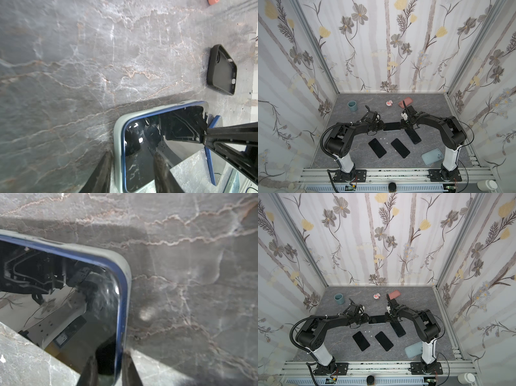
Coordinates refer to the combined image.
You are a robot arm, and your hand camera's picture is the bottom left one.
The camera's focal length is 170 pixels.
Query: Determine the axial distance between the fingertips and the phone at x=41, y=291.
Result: 3.1 cm forward.
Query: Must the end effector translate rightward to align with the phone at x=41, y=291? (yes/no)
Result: No
